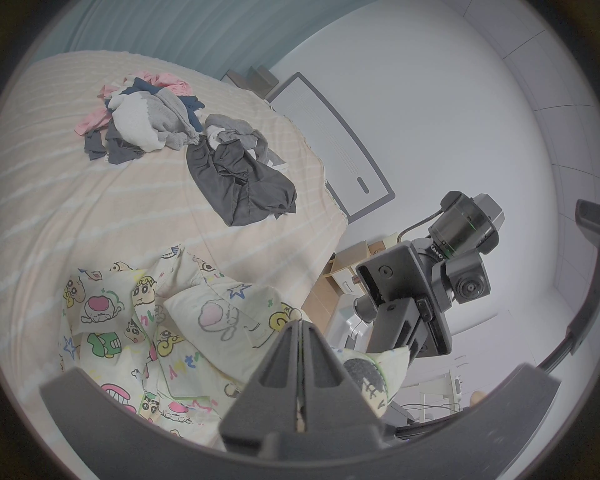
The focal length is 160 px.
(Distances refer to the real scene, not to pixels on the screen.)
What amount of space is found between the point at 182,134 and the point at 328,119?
125.8cm

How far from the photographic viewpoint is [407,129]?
99.4 centimetres

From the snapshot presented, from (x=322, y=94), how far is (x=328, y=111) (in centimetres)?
20.2

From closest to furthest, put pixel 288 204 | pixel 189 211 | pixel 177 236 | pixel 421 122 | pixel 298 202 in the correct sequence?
pixel 177 236 → pixel 189 211 → pixel 288 204 → pixel 298 202 → pixel 421 122

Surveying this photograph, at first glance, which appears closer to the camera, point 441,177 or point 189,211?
point 189,211

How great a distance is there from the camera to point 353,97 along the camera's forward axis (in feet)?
3.468

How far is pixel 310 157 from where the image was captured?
103.8 cm

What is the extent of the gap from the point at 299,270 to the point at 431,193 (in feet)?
4.332

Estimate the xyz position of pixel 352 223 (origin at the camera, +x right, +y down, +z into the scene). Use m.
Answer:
(0.482, -0.148, 1.423)

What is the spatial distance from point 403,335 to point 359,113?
1.570m

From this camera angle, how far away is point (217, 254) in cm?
33.6

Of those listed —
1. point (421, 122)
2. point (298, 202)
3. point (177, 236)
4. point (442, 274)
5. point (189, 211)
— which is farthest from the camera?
point (421, 122)

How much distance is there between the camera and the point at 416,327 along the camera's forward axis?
0.093 metres

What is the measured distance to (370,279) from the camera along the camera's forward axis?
0.124 meters

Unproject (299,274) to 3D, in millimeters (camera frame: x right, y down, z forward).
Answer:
(1, 112, 530)

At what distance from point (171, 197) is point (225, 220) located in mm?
142

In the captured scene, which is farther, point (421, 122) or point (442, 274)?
point (421, 122)

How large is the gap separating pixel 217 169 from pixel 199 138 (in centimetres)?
13.5

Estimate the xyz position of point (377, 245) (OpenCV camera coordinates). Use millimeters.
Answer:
(684, 46, 1328)

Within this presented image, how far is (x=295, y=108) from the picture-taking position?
1.243m

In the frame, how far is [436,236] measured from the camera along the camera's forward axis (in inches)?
5.35

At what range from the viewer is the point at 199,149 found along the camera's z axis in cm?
40.8

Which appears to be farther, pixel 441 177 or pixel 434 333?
pixel 441 177
